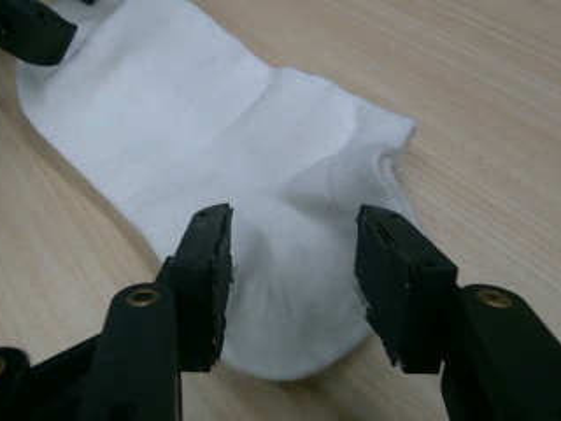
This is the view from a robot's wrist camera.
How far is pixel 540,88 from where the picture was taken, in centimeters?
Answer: 15.0 centimeters
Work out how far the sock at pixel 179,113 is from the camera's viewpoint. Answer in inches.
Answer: 5.5 inches
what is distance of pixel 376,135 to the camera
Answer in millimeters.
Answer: 112 millimeters
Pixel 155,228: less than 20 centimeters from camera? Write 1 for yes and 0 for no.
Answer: 1
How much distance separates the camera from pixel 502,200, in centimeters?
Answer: 13.0 centimeters
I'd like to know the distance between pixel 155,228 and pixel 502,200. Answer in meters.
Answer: 0.112 meters
